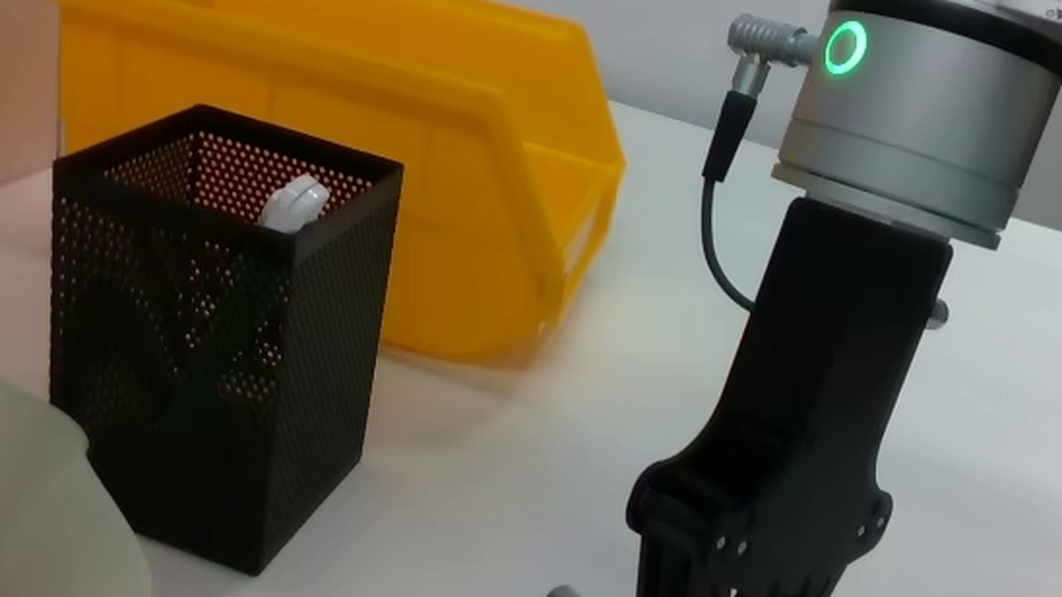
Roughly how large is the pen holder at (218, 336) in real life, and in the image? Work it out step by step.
Physical size: about 13.2 cm
Opposite edges: (175, 544), (236, 117)
Size in the image = sqrt((236 - 175)^2 + (544 - 117)^2) = 431 px
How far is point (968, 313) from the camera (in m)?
0.642
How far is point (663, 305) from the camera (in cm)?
57.2
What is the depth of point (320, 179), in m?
0.373
